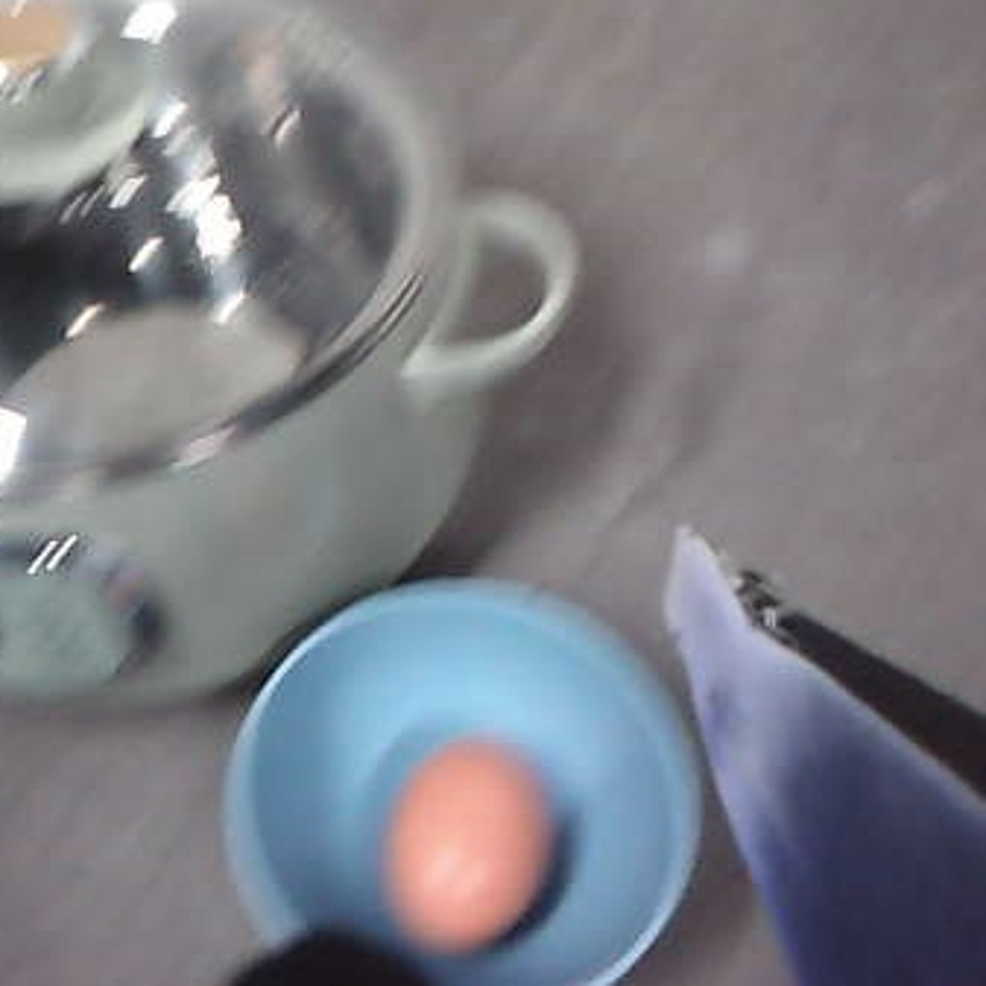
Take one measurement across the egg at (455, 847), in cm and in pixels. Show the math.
Physical size ≈ 4.4 cm
Edges: (389, 836), (547, 862)
Size in the image = sqrt((547 - 389)^2 + (862 - 836)^2) = 160 px
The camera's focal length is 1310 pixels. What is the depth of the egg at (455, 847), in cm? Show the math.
Distance from the camera = focal length * physical size / size in the image = 1310 * 4.4 / 160 = 36.0 cm
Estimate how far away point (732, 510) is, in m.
0.461
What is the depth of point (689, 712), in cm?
41.7
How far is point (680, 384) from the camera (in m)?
0.501
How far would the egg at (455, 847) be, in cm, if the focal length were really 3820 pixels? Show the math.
Distance from the camera = focal length * physical size / size in the image = 3820 * 4.4 / 160 = 105.0 cm
